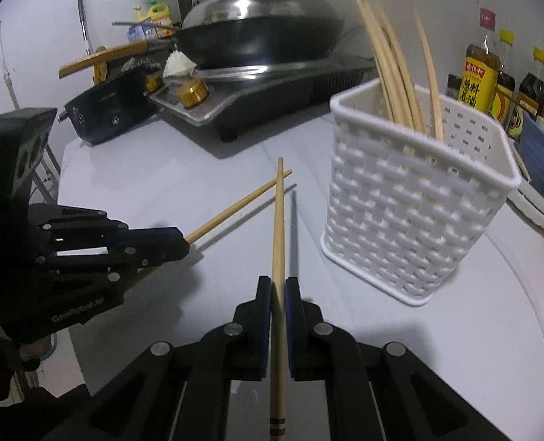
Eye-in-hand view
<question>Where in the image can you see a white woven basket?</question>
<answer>(407, 209)</answer>
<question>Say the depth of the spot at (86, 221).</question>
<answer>5.2 inches</answer>
